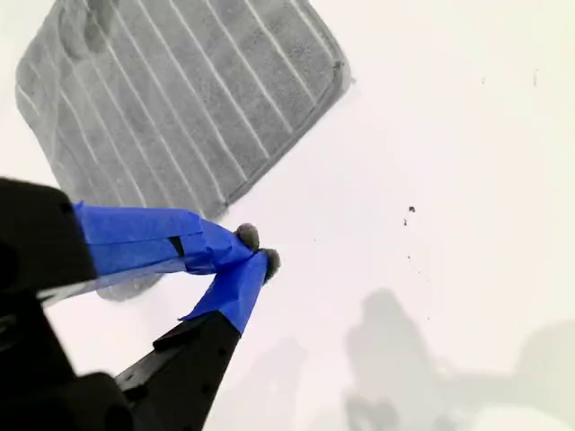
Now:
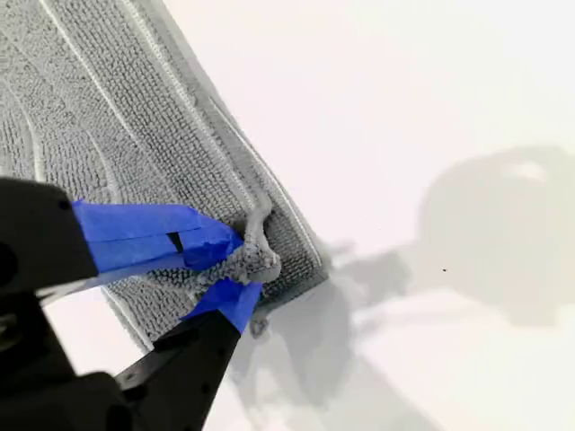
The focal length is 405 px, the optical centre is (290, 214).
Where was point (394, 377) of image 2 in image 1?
[300, 347]
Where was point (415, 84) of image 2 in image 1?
[321, 172]
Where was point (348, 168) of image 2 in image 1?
[288, 212]
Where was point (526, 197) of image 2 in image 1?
[369, 234]
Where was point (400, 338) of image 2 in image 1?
[305, 318]
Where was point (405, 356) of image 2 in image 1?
[307, 332]
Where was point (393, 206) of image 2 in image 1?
[308, 235]
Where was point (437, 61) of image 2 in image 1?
[331, 163]
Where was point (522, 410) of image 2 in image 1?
[369, 374]
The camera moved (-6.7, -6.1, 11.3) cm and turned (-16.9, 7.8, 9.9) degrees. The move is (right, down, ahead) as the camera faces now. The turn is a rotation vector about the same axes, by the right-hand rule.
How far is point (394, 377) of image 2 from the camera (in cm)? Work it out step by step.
In image 1: (300, 347)
Lens distortion: small
With the camera's turn undone = (300, 347) rotated by (16.9, -7.8, -9.9) degrees = (257, 225)
Shift in y = 225 − 377 = -152 px
Pixels from centre = 225 − 214 = 11 px
Depth = (focal length × move down − pixels from centre × move ahead) / shift = (405 × (-6.1) − 11 × 11.3) / (-152) = (-2470.5 − 124.3) / (-152) = -2594.8 / (-152) = 17.1 cm
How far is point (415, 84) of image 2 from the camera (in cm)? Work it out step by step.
In image 1: (321, 172)
Lens distortion: small
With the camera's turn undone = (321, 172) rotated by (16.9, -7.8, -9.9) degrees = (247, 44)
Shift in x = 247 − 415 = -168 px
Pixels from centre = 247 − 290 = -43 px
Depth = (focal length × move right − pixels from centre × move ahead) / shift = (405 × (-6.7) − (-43) × 11.3) / (-168) = (-2713.5 − (-485.9)) / (-168) = -2227.6 / (-168) = 13.3 cm
